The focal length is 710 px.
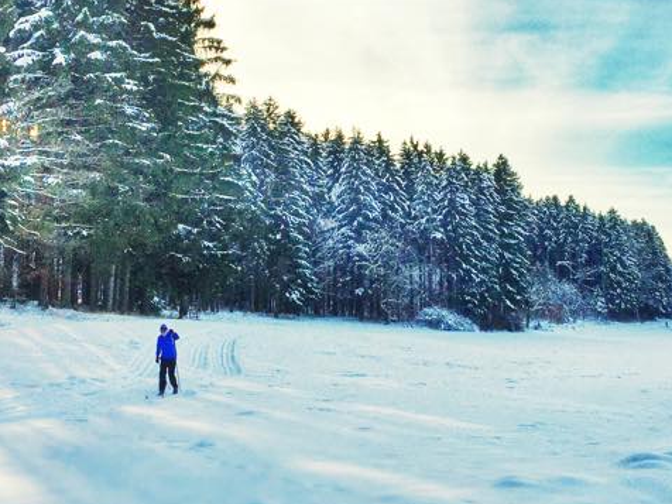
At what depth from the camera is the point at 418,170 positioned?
62350 mm

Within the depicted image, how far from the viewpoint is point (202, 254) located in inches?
1421

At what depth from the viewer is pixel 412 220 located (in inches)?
2356

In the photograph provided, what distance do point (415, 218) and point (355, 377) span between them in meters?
42.6

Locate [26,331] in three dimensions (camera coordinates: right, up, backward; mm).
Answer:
(-8610, -2131, -21194)

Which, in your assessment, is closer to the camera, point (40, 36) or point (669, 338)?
point (40, 36)

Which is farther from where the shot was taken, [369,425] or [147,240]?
[147,240]

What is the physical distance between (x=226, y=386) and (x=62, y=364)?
3624mm

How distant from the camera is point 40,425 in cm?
987

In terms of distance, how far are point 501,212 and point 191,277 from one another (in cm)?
3105

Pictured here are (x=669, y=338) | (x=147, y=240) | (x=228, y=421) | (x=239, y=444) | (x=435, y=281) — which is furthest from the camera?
(x=435, y=281)

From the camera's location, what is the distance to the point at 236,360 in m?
20.0

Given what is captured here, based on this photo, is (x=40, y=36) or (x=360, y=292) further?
(x=360, y=292)

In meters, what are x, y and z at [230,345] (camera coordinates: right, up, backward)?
(-3.30, -2.92, -23.68)

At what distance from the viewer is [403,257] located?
201ft

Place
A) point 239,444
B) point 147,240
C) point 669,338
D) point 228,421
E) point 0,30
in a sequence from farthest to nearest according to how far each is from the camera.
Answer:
point 669,338 → point 147,240 → point 0,30 → point 228,421 → point 239,444

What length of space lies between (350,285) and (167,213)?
104ft

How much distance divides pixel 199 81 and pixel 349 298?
3071 centimetres

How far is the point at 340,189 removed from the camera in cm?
5640

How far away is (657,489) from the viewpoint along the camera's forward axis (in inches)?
268

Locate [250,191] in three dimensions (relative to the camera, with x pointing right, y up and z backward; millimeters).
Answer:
(-5195, 3867, -44672)

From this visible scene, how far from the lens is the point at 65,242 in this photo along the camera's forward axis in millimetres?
29549

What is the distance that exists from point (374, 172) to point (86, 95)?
110ft
